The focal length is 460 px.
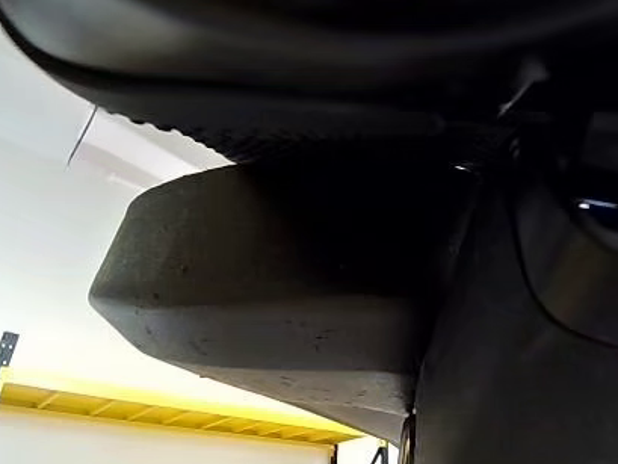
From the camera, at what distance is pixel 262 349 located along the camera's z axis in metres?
0.09

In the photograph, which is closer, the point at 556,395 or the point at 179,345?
the point at 556,395

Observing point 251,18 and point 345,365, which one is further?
point 345,365

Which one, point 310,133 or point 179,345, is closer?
point 310,133

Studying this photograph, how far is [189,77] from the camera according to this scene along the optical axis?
0.218ft

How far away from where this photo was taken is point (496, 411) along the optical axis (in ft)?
0.21

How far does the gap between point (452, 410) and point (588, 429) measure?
0.066 feet

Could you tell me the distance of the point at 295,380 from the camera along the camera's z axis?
0.10 metres

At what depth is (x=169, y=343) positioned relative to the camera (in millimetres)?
104

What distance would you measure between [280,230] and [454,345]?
39mm

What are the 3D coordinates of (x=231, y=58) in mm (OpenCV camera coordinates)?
(-9, -22, 62)

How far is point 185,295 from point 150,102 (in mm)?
39

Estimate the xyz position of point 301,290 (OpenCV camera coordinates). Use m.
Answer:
(-0.001, 0.011, 0.083)

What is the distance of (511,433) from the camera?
0.207 feet

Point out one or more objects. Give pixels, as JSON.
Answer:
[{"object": "dark slab", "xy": [271, 278]}]

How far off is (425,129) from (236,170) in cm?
4.7

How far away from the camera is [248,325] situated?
8.9cm

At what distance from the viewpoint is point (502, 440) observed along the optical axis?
0.07 metres
